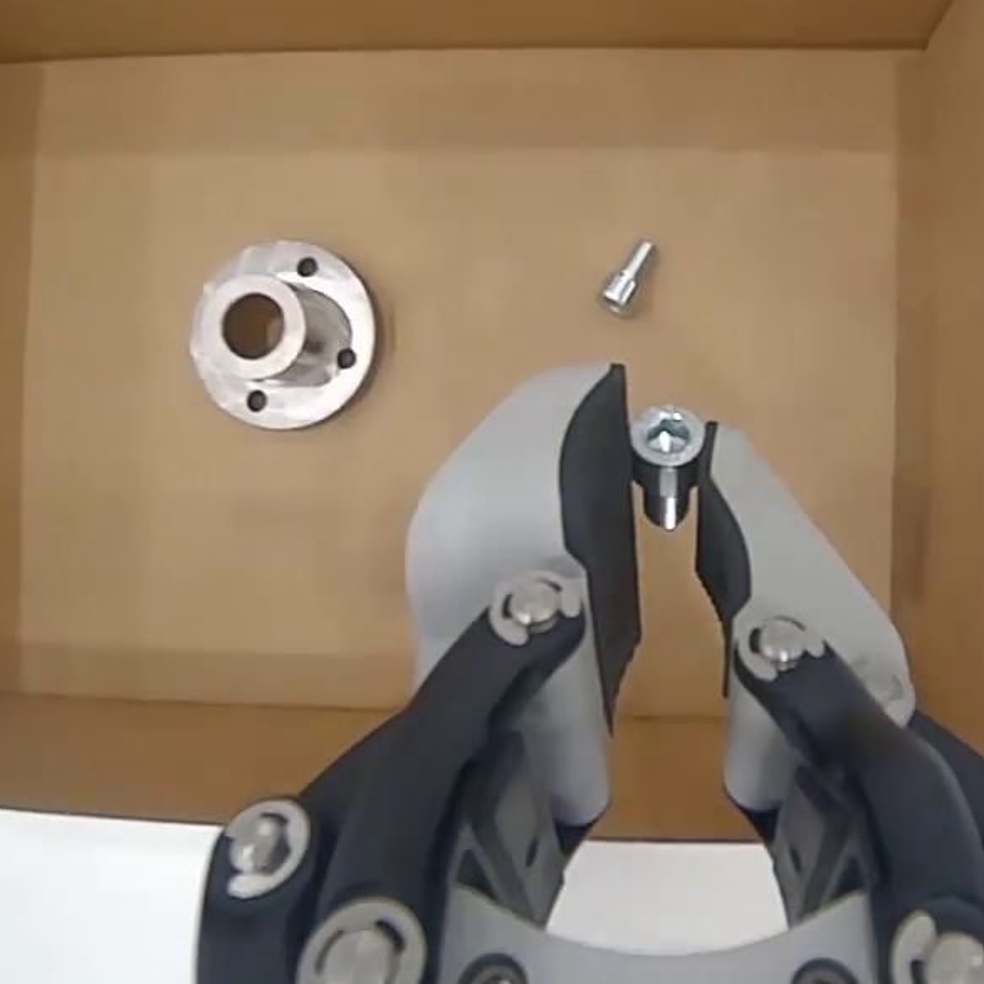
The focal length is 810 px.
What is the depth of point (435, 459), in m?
0.237
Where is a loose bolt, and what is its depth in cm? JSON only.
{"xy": [625, 279], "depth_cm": 22.8}
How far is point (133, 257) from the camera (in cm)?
24.1
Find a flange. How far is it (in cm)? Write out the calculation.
Location: (284, 358)
Endpoints: (212, 397), (358, 276)
Span in pixels = sqrt((358 - 212)^2 + (397 - 276)^2) = 190 px
Actual span: about 5.6 cm
Depth = focal length * actual span / span in pixels = 810 * 5.6 / 190 = 23.9 cm
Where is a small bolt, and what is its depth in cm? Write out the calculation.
Location: (665, 462)
Endpoints: (670, 407), (670, 529)
Span in pixels = 529 - 407 = 122 px
Actual span: about 2.0 cm
Depth = focal length * actual span / span in pixels = 810 * 2.0 / 122 = 13.3 cm
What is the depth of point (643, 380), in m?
0.235
